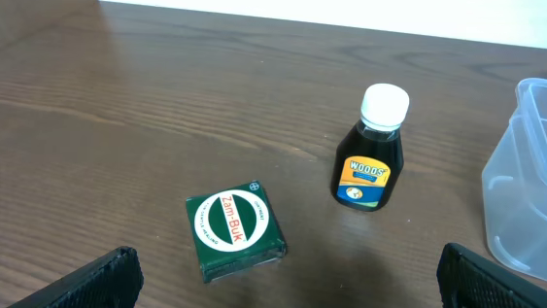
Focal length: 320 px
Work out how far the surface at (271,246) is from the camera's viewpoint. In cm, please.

Somewhere near 23.1cm.

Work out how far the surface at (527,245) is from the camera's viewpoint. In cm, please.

Somewhere near 20.7cm.

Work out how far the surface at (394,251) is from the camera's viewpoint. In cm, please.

Somewhere near 25.2cm.

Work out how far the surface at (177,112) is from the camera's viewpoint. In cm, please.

Somewhere near 38.3cm.

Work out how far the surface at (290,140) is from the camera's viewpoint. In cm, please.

Somewhere near 34.6cm.

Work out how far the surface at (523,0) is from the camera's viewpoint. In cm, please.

Somewhere near 47.5cm.

